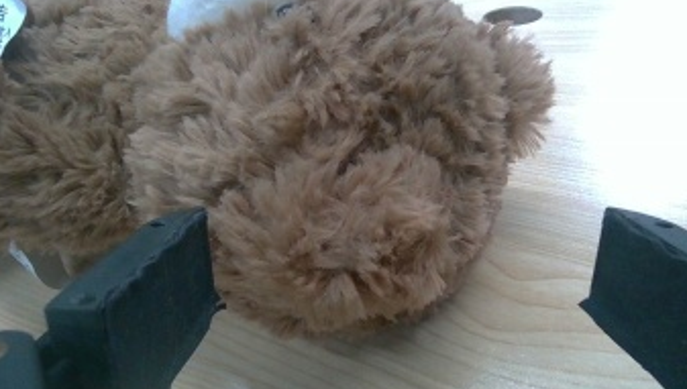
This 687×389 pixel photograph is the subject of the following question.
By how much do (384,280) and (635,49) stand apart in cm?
28.9

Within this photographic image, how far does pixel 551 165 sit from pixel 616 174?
0.029 metres

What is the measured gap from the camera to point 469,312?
0.156 metres

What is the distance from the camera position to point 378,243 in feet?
0.376

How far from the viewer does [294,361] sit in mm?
154

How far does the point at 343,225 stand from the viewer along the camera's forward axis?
116 mm

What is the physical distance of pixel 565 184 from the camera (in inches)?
7.91

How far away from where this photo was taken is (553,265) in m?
0.166

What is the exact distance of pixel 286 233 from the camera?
0.114 m

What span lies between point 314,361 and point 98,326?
0.101m

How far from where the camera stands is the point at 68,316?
0.062 meters

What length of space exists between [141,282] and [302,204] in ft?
0.167

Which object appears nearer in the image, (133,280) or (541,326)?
(133,280)

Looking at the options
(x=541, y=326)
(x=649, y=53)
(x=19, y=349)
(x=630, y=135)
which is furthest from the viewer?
(x=649, y=53)

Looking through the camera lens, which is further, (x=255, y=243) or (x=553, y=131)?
(x=553, y=131)

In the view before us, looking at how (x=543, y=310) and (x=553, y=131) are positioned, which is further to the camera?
(x=553, y=131)

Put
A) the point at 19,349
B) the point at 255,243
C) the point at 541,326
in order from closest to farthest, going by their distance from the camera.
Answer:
the point at 19,349
the point at 255,243
the point at 541,326

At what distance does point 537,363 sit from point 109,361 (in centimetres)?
12.4

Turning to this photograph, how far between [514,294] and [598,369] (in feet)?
0.118

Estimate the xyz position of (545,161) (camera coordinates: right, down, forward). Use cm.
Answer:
(10.1, -1.6, 21.7)

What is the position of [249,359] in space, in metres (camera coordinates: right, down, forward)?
(-0.033, 0.059, 0.158)

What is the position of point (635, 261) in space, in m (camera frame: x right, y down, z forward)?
(0.052, 0.012, 0.077)

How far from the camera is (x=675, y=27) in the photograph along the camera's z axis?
31.2cm
